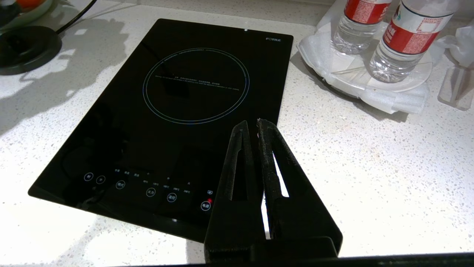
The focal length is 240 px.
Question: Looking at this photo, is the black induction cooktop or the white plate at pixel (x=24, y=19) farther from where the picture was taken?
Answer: the white plate

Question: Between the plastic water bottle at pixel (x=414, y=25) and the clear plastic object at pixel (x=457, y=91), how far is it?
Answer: 19.7 centimeters

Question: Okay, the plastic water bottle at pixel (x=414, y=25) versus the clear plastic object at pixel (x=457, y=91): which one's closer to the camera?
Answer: the plastic water bottle

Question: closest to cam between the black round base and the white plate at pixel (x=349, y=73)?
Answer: the white plate

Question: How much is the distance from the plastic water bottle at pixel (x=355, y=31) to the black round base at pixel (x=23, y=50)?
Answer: 62.7 centimeters

